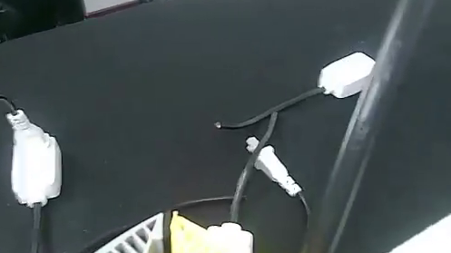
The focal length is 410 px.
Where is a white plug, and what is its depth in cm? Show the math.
Pixel: (37, 169)
Endpoints: (32, 123), (38, 202)
Size in pixels = sqrt((38 - 32)^2 + (202 - 123)^2) = 79 px
Real size: about 5.7 cm
Distance = focal length * real size / size in pixels = 410 * 5.7 / 79 = 29.6 cm
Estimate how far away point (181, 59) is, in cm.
41.1
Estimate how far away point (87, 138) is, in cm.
34.2
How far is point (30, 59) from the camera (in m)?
0.42
